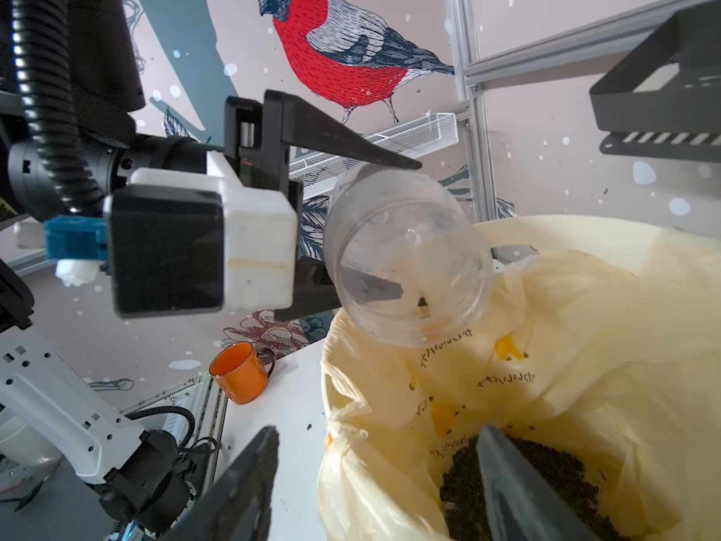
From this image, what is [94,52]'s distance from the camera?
14.2 cm

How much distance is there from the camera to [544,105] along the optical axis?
51.9 cm

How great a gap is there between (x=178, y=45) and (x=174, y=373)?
646 mm

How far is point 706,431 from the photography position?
0.18m

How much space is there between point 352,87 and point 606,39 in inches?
16.68

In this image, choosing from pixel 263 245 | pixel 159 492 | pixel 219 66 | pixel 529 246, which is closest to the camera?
pixel 263 245

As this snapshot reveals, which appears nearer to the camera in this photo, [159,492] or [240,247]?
[240,247]

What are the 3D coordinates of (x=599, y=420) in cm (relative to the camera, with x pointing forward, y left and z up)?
(30.6, -25.0, -14.7)

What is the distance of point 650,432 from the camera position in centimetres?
25.5

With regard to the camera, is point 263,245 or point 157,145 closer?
point 263,245

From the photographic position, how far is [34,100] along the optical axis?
0.287ft

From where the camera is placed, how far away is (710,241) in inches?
6.95

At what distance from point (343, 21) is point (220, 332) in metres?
0.68

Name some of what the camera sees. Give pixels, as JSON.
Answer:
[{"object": "tipped jar", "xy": [410, 262]}]

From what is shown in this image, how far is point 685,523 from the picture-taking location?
20.3 centimetres

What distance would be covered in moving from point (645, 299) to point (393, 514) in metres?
0.24

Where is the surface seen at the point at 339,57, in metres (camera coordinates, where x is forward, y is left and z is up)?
(0.596, 0.038, 0.392)

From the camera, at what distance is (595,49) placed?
36.7 centimetres
